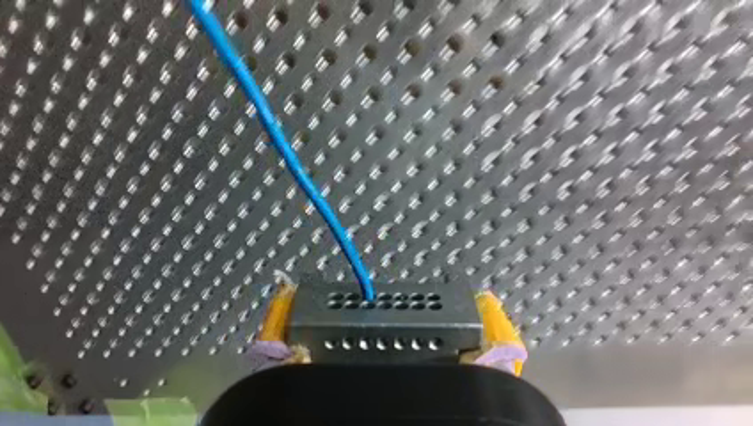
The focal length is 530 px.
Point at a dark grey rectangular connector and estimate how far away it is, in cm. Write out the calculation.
Location: (416, 325)
Endpoints: (290, 321), (480, 323)
Size in pixels = √((480 − 290)² + (323 − 321)²) = 190 px
Real size ≈ 4.3 cm
Depth = focal length × real size ÷ size in pixels = 530 × 4.3 ÷ 190 = 12.0 cm
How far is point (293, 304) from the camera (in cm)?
12.7
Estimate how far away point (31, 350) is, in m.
0.390
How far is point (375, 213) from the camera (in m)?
0.305
